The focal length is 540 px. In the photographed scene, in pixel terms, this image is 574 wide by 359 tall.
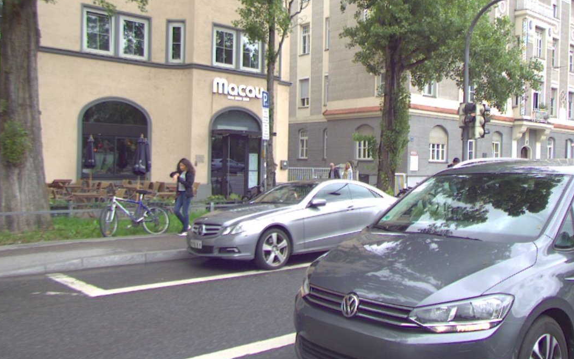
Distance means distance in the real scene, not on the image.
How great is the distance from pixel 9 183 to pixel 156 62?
10.4 metres

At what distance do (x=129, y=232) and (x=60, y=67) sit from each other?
9896 millimetres

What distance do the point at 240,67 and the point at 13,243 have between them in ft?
46.0

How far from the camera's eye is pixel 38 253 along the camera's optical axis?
8.94 metres

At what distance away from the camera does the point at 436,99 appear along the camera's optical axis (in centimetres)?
3204

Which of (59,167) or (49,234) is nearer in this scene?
(49,234)

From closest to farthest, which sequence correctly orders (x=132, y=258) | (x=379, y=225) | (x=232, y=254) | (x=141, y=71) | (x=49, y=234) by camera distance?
(x=379, y=225)
(x=232, y=254)
(x=132, y=258)
(x=49, y=234)
(x=141, y=71)

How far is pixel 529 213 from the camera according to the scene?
496 centimetres

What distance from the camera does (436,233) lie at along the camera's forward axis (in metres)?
4.15

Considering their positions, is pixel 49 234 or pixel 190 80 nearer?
pixel 49 234

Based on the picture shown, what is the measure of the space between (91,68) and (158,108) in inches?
112

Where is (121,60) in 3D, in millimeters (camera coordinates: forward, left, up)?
(20186, 6095, 4227)

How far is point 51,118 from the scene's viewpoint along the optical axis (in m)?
18.9

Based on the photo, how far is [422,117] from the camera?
31.4 metres

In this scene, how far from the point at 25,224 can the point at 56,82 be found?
8.62m

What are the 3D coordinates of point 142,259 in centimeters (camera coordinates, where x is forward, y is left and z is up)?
(917, 239, -128)

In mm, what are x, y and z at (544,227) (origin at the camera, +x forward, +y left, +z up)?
(3756, -1799, -323)

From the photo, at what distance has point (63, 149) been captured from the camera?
1916cm

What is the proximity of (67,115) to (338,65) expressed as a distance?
20.1m

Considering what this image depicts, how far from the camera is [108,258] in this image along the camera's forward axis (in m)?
8.83

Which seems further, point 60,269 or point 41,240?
point 41,240

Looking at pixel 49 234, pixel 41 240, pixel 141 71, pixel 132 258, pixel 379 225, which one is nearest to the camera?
pixel 379 225

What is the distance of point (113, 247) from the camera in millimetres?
9548
